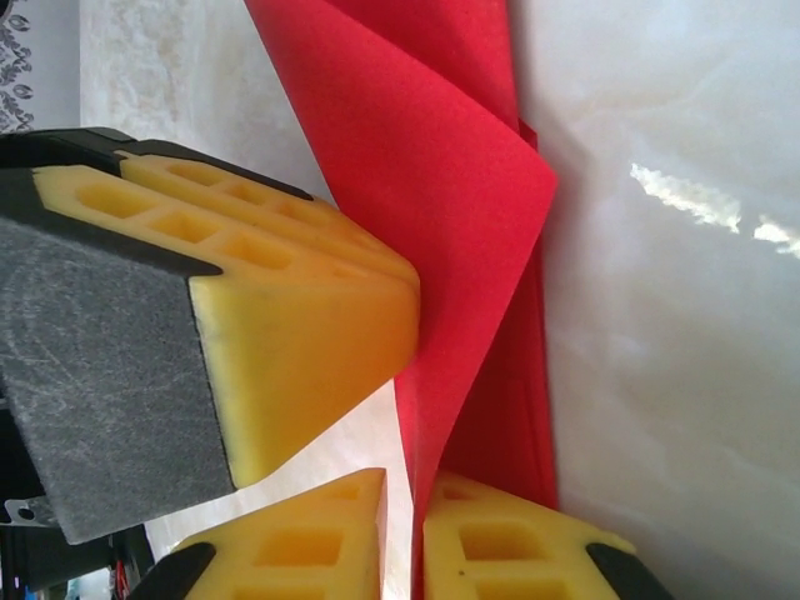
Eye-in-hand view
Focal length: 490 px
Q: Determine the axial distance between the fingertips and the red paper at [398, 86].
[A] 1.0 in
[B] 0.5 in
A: [A] 1.0 in
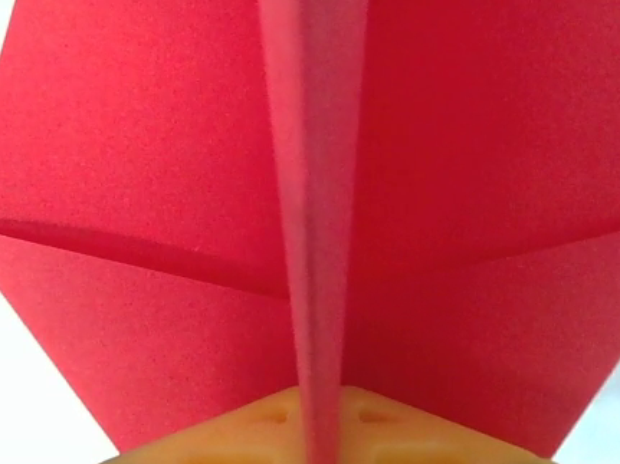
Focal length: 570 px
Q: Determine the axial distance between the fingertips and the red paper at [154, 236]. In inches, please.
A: 0.5 in
